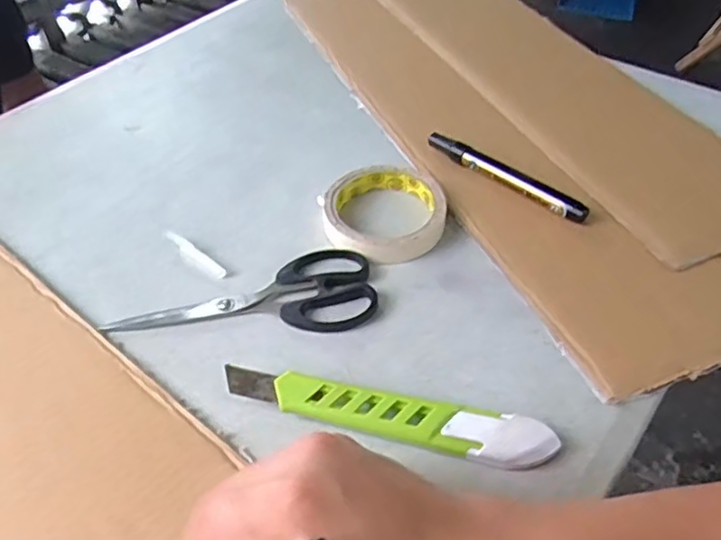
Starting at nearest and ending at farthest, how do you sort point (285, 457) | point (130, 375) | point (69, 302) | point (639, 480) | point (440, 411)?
point (285, 457) < point (440, 411) < point (130, 375) < point (69, 302) < point (639, 480)

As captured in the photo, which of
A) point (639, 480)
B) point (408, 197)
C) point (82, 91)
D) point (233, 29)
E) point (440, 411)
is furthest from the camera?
point (639, 480)

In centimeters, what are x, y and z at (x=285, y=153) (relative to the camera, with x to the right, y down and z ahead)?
(-6.4, -10.1, 54.5)

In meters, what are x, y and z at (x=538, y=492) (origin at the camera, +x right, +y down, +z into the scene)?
(0.094, 0.117, 0.332)

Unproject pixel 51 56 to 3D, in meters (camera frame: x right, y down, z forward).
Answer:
(-1.205, -0.832, 2.465)

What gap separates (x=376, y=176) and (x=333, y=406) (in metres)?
0.22

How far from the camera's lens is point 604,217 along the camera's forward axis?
0.48 m

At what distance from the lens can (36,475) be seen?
0.34m

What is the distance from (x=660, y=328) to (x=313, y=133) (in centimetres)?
32.8

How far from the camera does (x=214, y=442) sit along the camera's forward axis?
0.35 meters

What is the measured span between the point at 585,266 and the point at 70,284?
0.36m

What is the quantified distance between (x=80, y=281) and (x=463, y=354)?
0.888ft

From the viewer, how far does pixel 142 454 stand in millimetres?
353

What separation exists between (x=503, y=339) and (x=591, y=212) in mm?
146

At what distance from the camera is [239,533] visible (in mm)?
226

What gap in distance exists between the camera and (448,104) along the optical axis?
0.62 m

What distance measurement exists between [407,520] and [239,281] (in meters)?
0.25

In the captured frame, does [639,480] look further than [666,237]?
Yes

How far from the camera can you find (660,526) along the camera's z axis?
0.26 meters

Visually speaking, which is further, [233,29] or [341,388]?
[233,29]

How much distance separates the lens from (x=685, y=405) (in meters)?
1.27

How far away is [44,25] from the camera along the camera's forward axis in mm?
2495

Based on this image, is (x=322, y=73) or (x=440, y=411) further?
(x=322, y=73)
